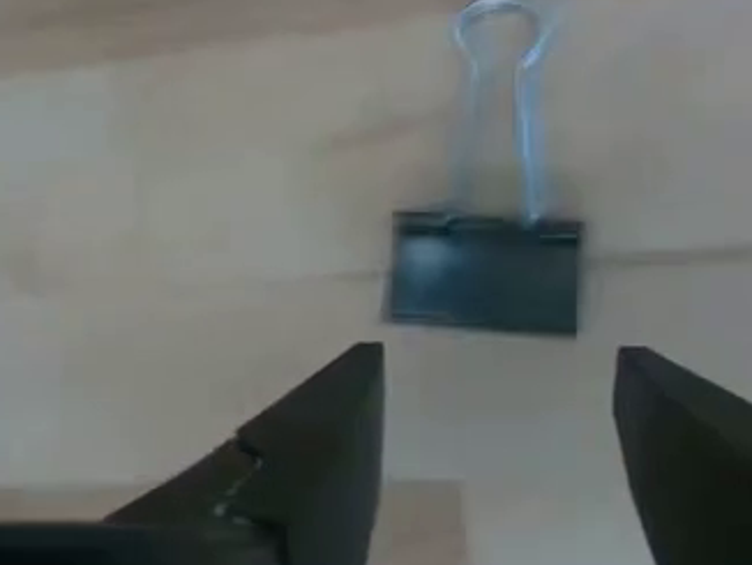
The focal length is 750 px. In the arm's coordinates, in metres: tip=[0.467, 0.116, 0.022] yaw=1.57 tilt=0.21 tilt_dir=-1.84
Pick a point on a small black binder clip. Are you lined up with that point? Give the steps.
Small black binder clip: pixel (485, 268)
Going straight down, the gripper lands at: (520, 310)
Error right in the image: about -0.006 m
Error up in the image: about 0.007 m
Image right, in the arm's axes = (cos(yaw), sin(yaw)) = (cos(1.57), sin(1.57)) = (0.001, 1.000)
Image up, in the arm's axes = (-sin(yaw), cos(yaw)) = (-1.000, 0.001)
Move = error right * image right + error up * image up = -0.006 * (0.001, 1.000) + 0.007 * (-1.000, 0.001) = (-0.007, -0.006) m
New position = tip + move = (0.467, 0.116) + (-0.007, -0.006) = (0.460, 0.110) m
Length of the move = sqrt((-0.007)^2 + (-0.006)^2) = 0.009 m
Lined up (within 0.02 m)? 0.009 < 0.02, so yes
